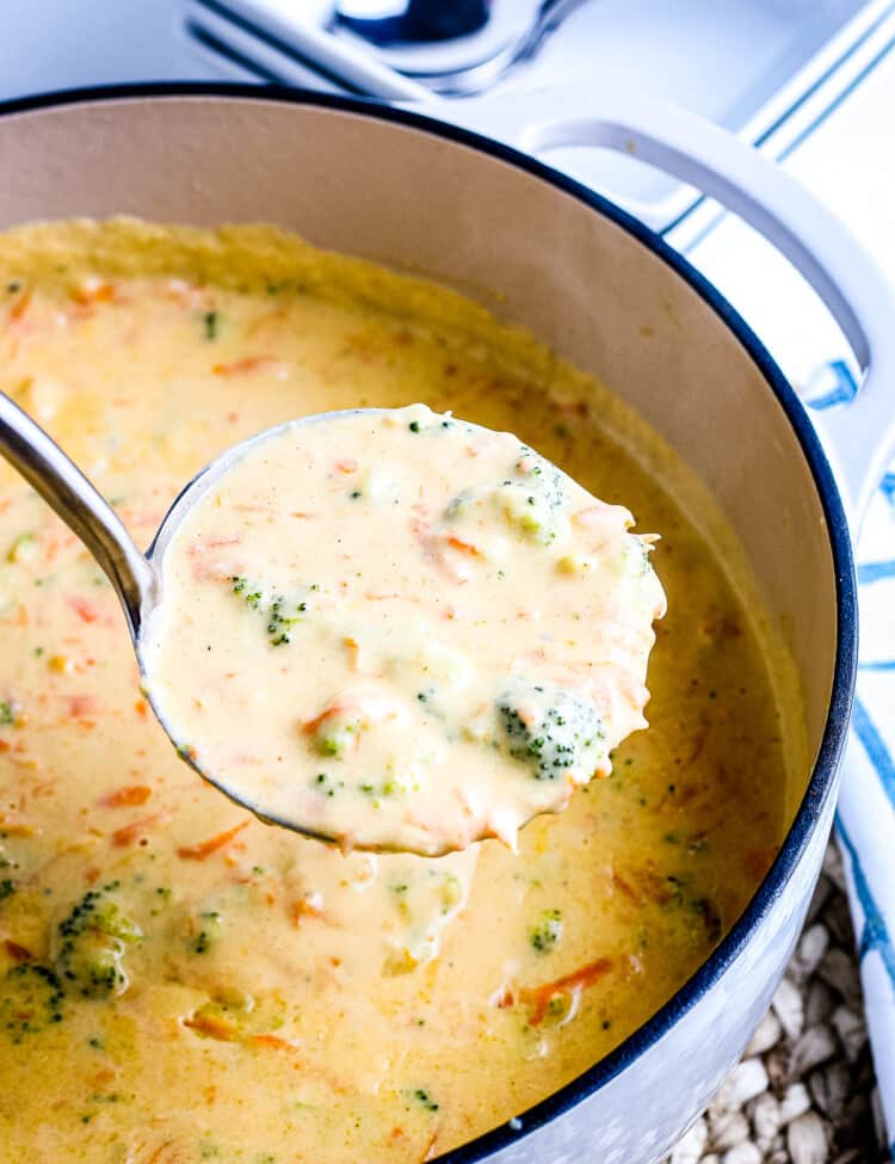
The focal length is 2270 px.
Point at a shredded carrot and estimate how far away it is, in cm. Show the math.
Location: (563, 987)
Opposite edges: (531, 1007), (610, 961)
Span in the image = √((610 - 531)² + (1007 - 961)²) = 91 px
Real span ≈ 1.9 cm
Depth = focal length · real span / span in the image = 2270 · 1.9 / 91 = 47.4 cm
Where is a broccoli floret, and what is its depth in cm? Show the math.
Location: (551, 730)
Opposite edges: (500, 696), (599, 762)
Span in the image = √((599 - 500)² + (762 - 696)²) = 119 px
Real span ≈ 2.2 cm
Depth = focal length · real span / span in the image = 2270 · 2.2 / 119 = 42.0 cm
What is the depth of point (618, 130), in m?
0.519
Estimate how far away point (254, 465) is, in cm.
47.2
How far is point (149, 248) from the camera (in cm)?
60.4
